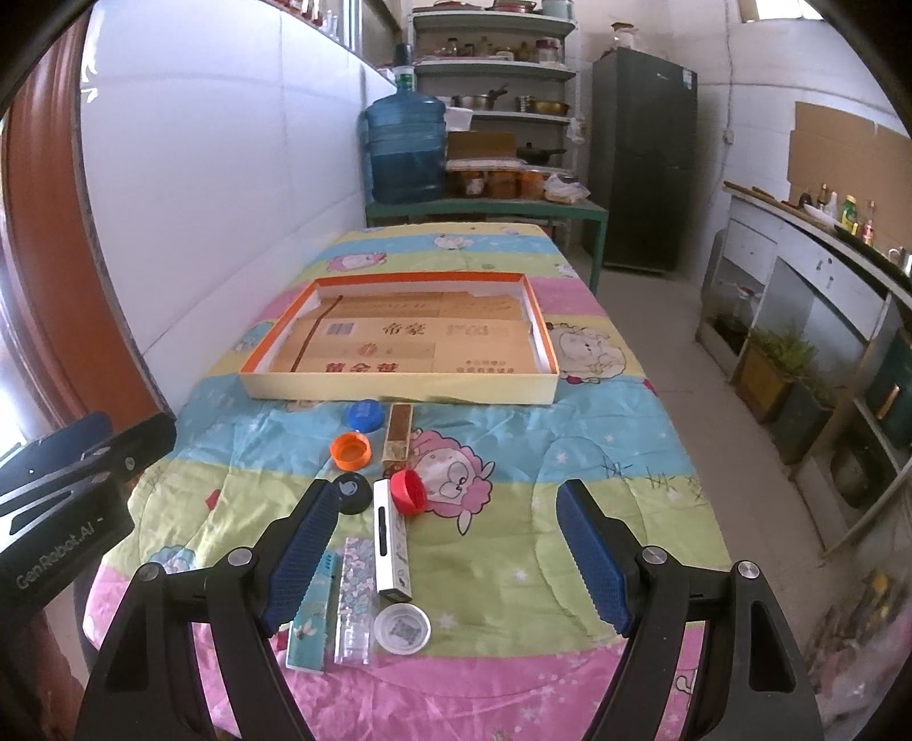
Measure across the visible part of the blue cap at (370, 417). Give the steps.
Actual size ≈ 3.3 cm
Endpoints: (346, 417), (385, 417)
Size in pixels = 385 - 346 = 39 px
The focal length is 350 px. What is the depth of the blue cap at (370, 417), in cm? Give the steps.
Depth = focal length · actual size / size in pixels = 350 · 3.3 / 39 = 29.6 cm
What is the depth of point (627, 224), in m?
1.773
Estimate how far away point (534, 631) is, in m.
0.162
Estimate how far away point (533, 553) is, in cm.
20.1
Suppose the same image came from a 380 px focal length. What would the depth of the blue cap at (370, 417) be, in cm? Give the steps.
Depth = focal length · actual size / size in pixels = 380 · 3.3 / 39 = 32.2 cm
